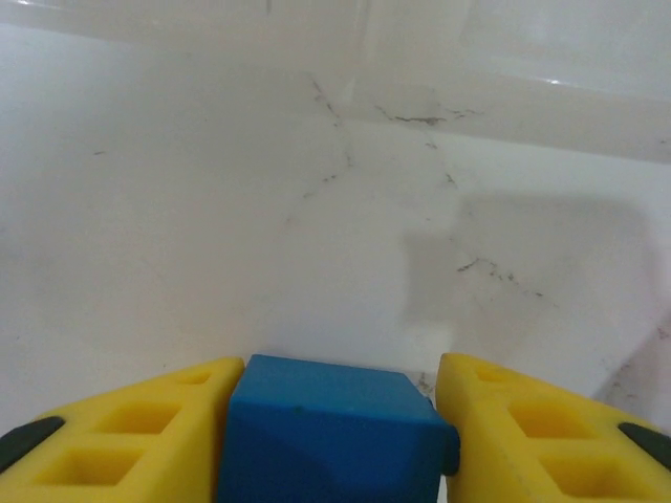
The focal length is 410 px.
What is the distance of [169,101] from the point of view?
0.327 ft

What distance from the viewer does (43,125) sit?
9.7 cm

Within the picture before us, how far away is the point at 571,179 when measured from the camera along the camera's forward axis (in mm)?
109

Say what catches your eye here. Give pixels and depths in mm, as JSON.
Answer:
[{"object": "blue lego", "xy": [315, 440], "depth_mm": 71}]

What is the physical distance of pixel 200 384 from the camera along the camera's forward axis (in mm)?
77

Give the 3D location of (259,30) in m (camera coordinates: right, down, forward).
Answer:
(-0.019, -0.054, 0.101)

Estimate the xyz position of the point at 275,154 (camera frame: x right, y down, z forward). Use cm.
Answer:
(-1.5, -2.4, 10.2)

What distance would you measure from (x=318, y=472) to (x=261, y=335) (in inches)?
1.53

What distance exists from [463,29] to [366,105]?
0.108 feet

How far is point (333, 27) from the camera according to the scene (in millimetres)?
103

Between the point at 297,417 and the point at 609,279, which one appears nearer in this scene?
the point at 297,417

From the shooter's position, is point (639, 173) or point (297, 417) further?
point (639, 173)

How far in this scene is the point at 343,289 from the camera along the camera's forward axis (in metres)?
0.104

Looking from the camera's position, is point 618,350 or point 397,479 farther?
point 618,350

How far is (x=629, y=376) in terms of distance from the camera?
11.1 centimetres

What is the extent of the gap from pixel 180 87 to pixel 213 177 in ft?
0.077

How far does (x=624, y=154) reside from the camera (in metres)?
0.110

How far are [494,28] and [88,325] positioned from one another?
127 millimetres
